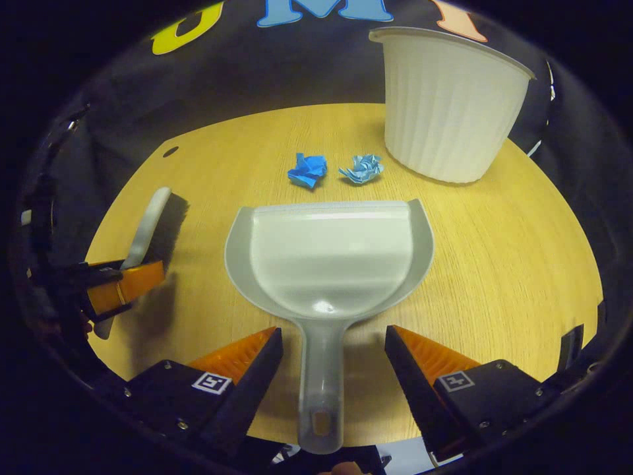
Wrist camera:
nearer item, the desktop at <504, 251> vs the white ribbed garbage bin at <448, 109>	the white ribbed garbage bin
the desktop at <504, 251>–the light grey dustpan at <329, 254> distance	232 millimeters
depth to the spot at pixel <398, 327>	137 millimeters
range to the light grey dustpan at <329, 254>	220 millimeters
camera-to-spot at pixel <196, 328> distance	197 millimeters
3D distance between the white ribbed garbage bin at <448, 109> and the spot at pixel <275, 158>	275 millimeters
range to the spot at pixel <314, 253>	223 millimeters
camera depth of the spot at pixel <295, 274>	215 millimeters
